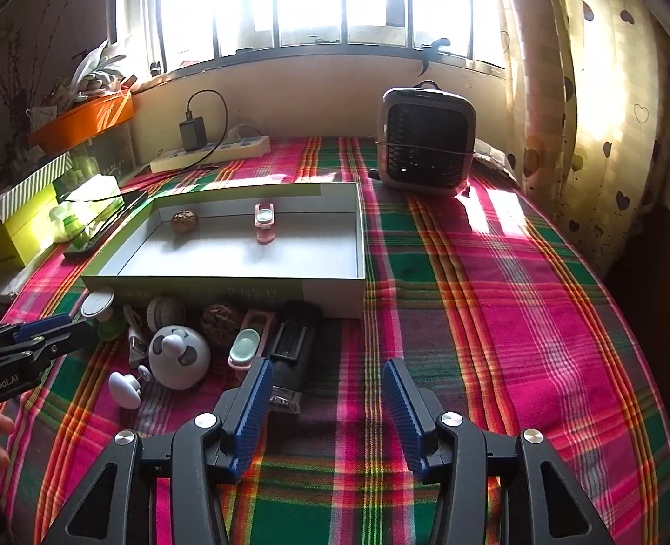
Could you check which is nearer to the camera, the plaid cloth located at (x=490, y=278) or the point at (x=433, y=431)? the point at (x=433, y=431)
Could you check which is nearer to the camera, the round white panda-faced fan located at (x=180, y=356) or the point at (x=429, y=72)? the round white panda-faced fan located at (x=180, y=356)
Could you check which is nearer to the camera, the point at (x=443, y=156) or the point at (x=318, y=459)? the point at (x=318, y=459)
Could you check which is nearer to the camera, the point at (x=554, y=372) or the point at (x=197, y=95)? the point at (x=554, y=372)
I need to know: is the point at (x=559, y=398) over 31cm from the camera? no
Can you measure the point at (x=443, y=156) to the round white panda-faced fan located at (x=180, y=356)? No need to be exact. 32cm
